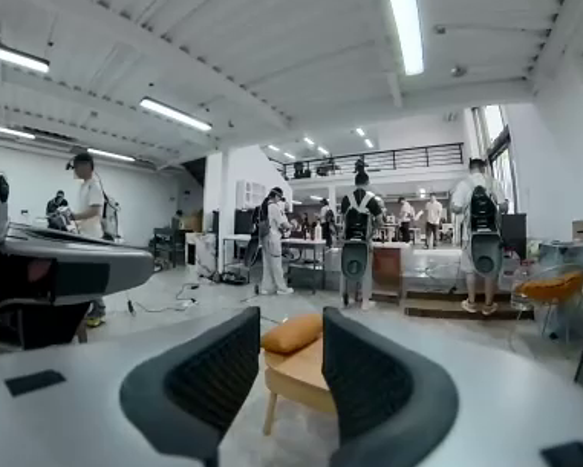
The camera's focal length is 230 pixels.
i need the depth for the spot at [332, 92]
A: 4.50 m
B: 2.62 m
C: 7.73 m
B
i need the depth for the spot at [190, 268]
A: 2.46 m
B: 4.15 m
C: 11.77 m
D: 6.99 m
B
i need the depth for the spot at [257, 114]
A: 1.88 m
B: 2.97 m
B
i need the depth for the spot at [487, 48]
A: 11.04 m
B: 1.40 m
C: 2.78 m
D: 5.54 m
B
